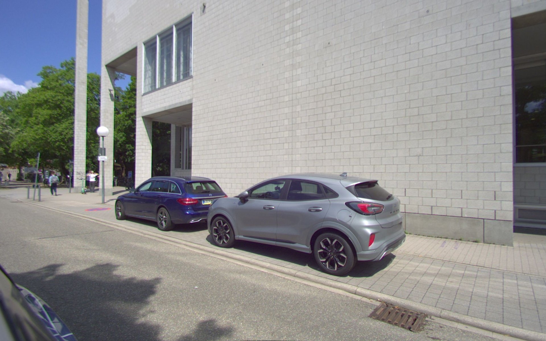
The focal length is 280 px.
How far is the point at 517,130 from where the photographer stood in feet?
19.4

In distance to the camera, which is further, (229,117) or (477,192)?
(229,117)

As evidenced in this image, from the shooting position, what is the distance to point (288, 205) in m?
4.91

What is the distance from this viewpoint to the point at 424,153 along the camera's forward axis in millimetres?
6945

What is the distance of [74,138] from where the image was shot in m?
28.2

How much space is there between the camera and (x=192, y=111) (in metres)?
14.6

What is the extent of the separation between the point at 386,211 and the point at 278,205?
5.90ft

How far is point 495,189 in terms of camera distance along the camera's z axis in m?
6.05

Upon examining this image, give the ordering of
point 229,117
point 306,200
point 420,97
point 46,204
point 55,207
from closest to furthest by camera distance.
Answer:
point 306,200 < point 420,97 < point 229,117 < point 55,207 < point 46,204

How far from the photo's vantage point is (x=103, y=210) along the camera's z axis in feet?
41.0

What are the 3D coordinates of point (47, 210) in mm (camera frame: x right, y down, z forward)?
(-10202, 1831, 13058)

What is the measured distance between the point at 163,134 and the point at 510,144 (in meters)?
35.5

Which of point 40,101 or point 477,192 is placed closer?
point 477,192

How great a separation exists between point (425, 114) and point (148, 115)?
13.7 meters

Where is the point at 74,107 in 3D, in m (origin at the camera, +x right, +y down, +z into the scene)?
(-19.82, -6.13, 28.90)

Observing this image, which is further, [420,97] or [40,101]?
[40,101]

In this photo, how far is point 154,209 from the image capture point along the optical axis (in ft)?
25.8

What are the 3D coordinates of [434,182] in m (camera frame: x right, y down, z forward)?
(3.97, 0.30, 6.80)

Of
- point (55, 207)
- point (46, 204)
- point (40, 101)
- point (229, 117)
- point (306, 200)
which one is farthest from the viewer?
point (40, 101)

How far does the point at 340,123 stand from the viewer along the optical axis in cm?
835

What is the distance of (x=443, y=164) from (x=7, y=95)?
256 ft

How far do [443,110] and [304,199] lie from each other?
4.42 m

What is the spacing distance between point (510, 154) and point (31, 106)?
131ft
